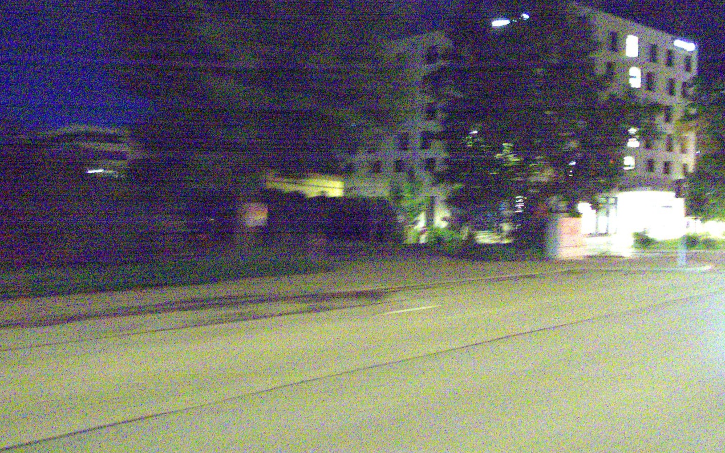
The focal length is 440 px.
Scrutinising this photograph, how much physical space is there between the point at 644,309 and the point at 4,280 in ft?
35.2

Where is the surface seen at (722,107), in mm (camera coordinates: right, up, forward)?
(25808, 8200, 32181)

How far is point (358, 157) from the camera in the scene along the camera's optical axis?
50.4 m

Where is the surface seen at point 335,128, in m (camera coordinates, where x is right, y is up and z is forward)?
(-0.72, 2.50, 11.56)

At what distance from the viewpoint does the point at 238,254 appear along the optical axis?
10380 mm

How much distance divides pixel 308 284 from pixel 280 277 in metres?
0.91

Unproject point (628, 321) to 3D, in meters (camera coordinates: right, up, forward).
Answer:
(3.90, -1.34, 6.57)

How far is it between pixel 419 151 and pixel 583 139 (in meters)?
29.8

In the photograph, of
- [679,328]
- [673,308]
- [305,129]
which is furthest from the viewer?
[305,129]

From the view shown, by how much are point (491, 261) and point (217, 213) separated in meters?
12.1

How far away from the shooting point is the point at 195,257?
9.56 metres

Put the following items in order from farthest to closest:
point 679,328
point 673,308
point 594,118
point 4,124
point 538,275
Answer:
point 4,124, point 594,118, point 538,275, point 673,308, point 679,328

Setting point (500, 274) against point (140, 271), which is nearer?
point (140, 271)

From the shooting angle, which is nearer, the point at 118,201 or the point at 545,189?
the point at 118,201

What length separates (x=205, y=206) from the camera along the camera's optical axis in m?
19.2

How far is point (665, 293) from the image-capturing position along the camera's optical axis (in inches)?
356

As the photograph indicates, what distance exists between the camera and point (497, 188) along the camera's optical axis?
734 inches

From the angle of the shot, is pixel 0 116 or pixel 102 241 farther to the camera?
pixel 0 116

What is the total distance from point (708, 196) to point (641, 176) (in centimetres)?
905

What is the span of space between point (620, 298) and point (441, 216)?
37354mm

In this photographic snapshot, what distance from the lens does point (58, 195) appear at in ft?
26.3

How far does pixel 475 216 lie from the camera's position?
1552 cm

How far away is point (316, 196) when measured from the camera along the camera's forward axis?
25.7 m
